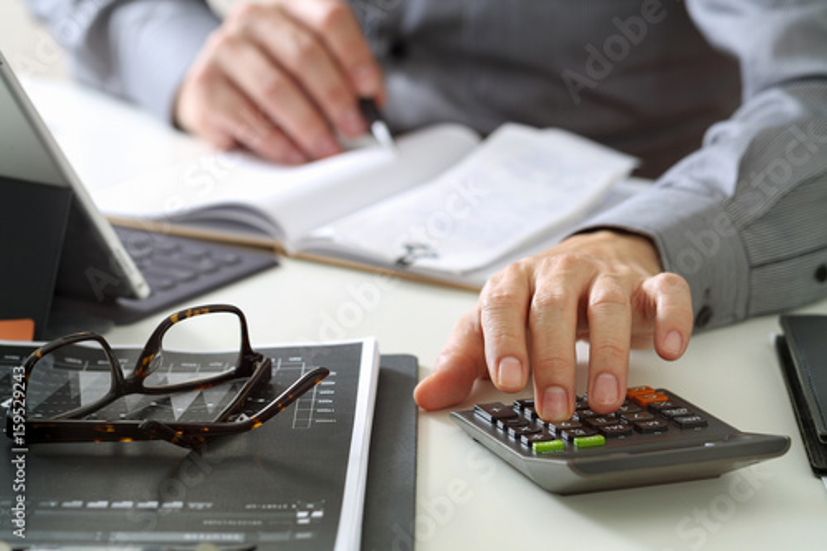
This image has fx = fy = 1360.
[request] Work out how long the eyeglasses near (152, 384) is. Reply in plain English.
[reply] The span of the eyeglasses near (152, 384) along its longest direction is 151 mm.
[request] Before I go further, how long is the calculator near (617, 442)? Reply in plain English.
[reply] The true length of the calculator near (617, 442), not its pixel size, is 144 mm.
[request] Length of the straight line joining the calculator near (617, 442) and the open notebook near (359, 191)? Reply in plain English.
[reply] The segment joining the calculator near (617, 442) and the open notebook near (359, 191) has a length of 361 mm.
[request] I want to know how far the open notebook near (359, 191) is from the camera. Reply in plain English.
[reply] The camera's distance to the open notebook near (359, 191) comes out to 898 mm.
